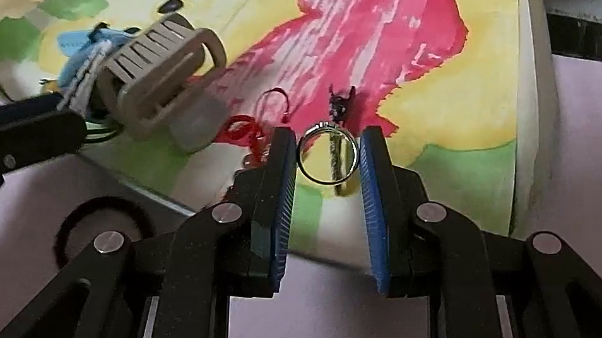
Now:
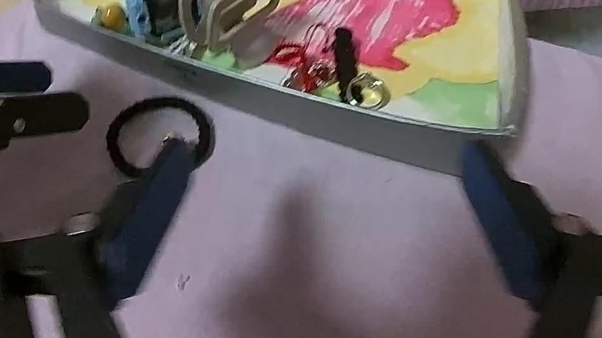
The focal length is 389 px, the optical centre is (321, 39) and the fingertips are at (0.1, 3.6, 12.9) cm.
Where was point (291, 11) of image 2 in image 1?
[252, 57]
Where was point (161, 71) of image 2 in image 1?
[96, 169]
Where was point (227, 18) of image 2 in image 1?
[157, 97]
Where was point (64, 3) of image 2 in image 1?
[19, 72]
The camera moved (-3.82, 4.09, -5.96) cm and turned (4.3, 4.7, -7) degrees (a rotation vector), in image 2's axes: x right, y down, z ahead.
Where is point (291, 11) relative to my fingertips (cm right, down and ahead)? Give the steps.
In image 1: (252, 57)
Lens distortion: small
Without the rotation = (252, 57) rotated by (-4.3, -4.7, 7) degrees = (215, 76)
Parallax in x = 215 − 291 = -76 px
Pixels from centre = 215 − 321 = -106 px
Depth = (focal length × move right − pixels from centre × move ahead) ÷ parallax = (389 × (-3.82) − (-106) × (-5.96)) ÷ (-76) = (-1485.98 − 631.76) ÷ (-76) = -2117.74 ÷ (-76) = 27.9 cm
Right of the camera = (x − centre x) × depth ÷ focal length = (291 − 321) × 27.9 ÷ 389 = -2.2 cm
Down from the camera = (y − centre y) × depth ÷ focal length = (11 − 39) × 27.9 ÷ 389 = -2.0 cm
From the fingertips = (right, down, depth) − fingertips = (-2.2, -2.0, 27.9) − (0.1, 3.6, 12.9) = (-2.3, -5.6, 15.0) cm
Between the fingers? no
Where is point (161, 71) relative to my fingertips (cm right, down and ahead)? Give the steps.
In image 1: (96, 169)
Lens distortion: too large to triangulate
Estimated depth ≈ 20.6 cm
Right of the camera ≈ -9.1 cm
Down from the camera ≈ 1.8 cm
From the fingertips = (right, down, depth) − fingertips = (-9.1, 1.8, 20.6) − (0.1, 3.6, 12.9) = (-9.2, -1.8, 7.7) cm
Between the fingers? no
